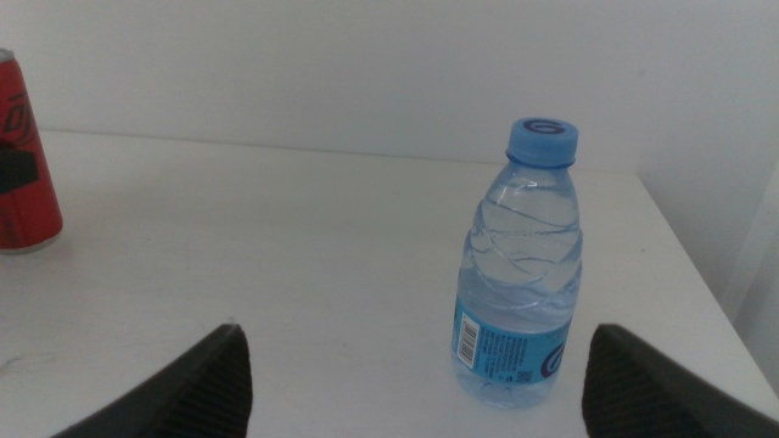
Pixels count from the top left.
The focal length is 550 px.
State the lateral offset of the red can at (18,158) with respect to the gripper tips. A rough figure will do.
Close to 27 cm to the left.
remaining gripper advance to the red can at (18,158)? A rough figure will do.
29 cm.
